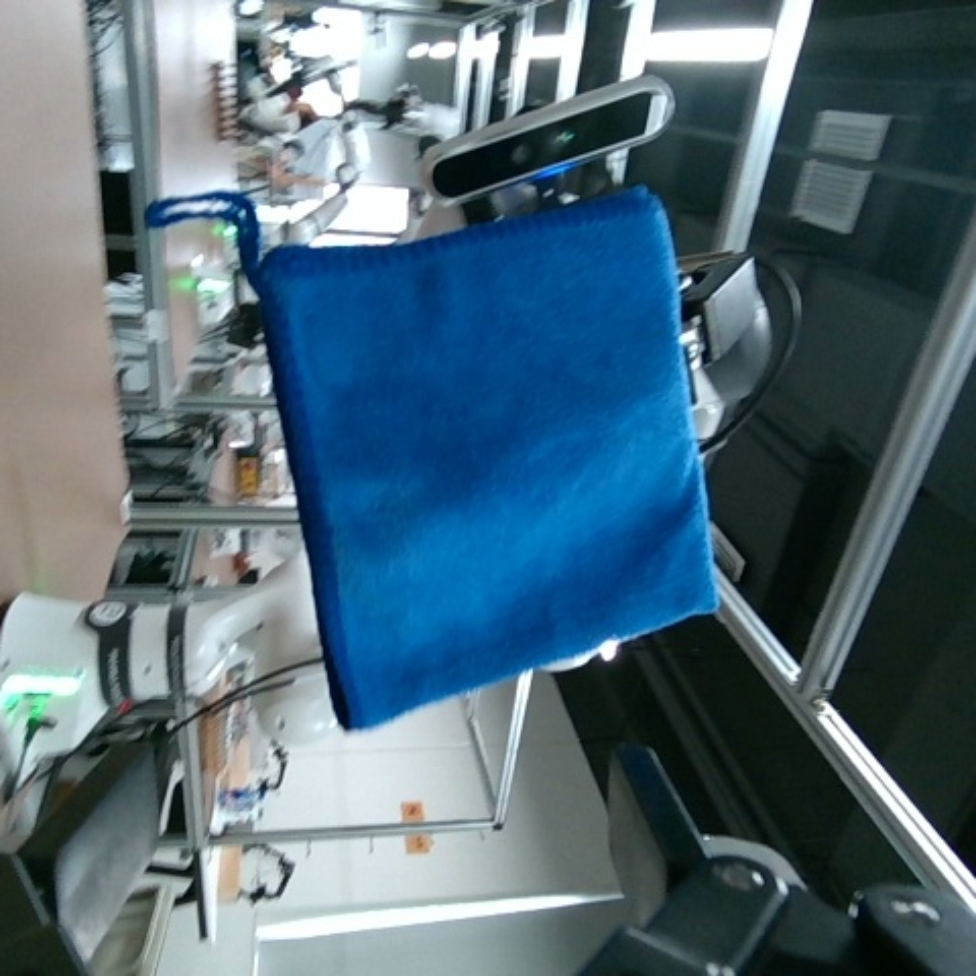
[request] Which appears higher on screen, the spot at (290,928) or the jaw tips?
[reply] the jaw tips
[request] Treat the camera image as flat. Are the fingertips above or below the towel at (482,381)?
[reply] below
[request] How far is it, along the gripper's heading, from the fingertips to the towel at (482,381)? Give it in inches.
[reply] approx. 3.3 in
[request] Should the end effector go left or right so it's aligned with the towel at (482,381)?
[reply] right
